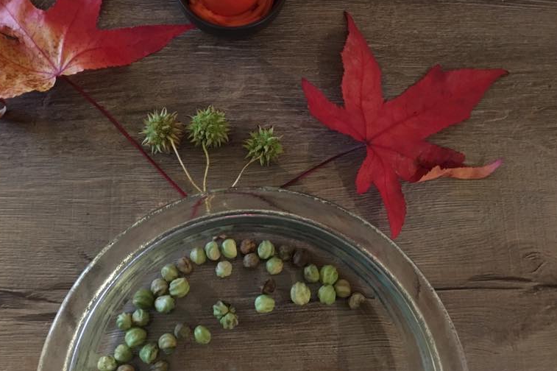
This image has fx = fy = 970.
From the red maple leaf at (x=50, y=31) to the green spiky seed pod at (x=162, y=131) it is 3.6 in.
The vector from pixel (x=433, y=147) to the dark candle holder at (x=242, y=29) has a length of 5.5 in.
distance from pixel (x=63, y=299) to pixel (x=485, y=6) is roughly 12.9 in
The dark candle holder is at a depth of 23.9 in.
The red maple leaf at (x=50, y=31) is at a depth of 23.3 in.
Pixel (x=433, y=147) appears at a camera distance of 23.3 in.
